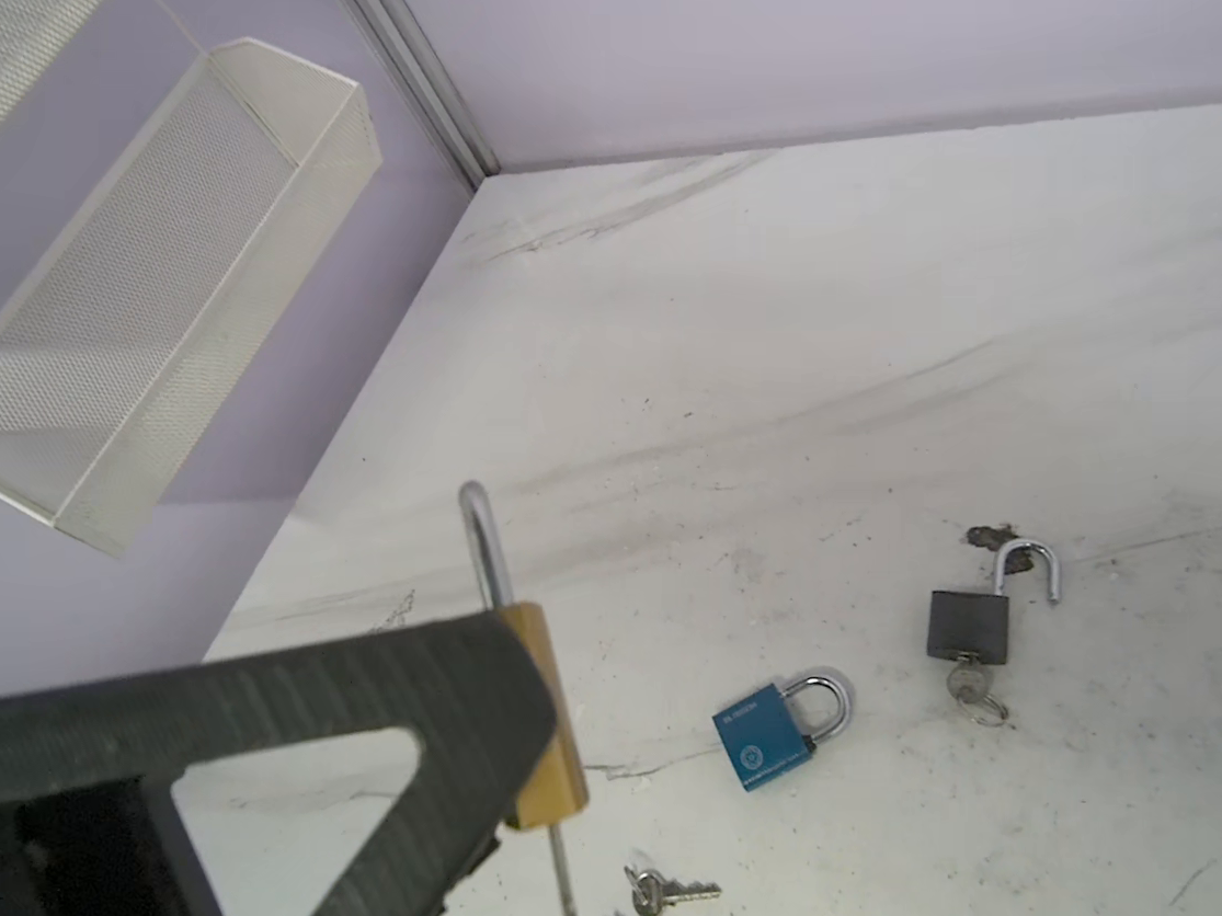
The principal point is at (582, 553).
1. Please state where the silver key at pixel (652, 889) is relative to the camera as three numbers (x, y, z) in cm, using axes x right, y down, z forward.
(3.6, 15.4, 35.3)
